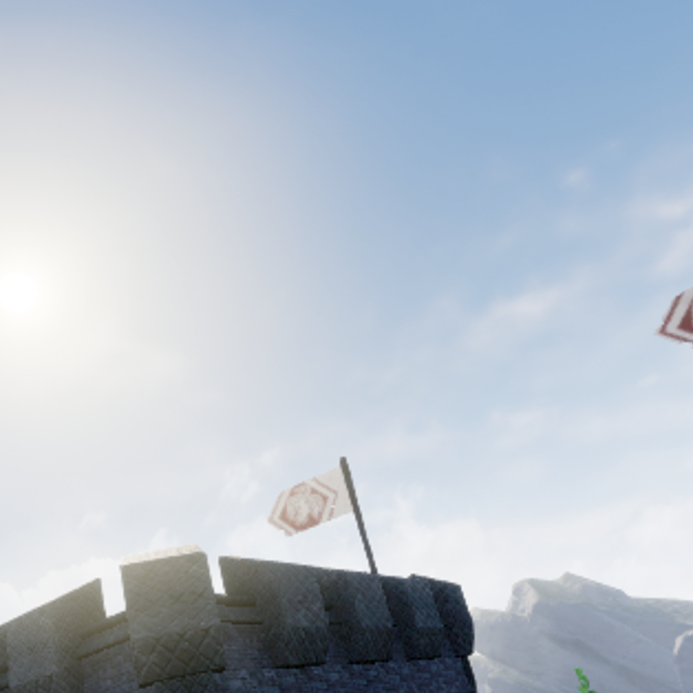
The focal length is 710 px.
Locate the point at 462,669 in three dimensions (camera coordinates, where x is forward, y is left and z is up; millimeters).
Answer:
(17623, -2852, -8415)

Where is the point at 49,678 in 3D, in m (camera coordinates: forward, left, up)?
(10.30, 4.92, -5.57)

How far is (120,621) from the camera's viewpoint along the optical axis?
10599 millimetres

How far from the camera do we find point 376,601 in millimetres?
14538

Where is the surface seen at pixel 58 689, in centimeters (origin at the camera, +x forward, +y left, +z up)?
(1024, 474, -572)

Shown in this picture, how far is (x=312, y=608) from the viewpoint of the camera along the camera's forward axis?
12.4 metres

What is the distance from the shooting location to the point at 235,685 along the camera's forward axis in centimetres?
1040

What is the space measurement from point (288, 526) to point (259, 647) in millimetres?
9273

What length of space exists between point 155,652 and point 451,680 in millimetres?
9676

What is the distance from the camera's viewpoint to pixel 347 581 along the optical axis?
14.1 metres

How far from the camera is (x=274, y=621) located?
11665mm

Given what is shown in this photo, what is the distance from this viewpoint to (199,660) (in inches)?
386

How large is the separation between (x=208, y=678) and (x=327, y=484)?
10.8 m

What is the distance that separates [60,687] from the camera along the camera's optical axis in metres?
10.2

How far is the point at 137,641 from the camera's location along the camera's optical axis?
9588 mm
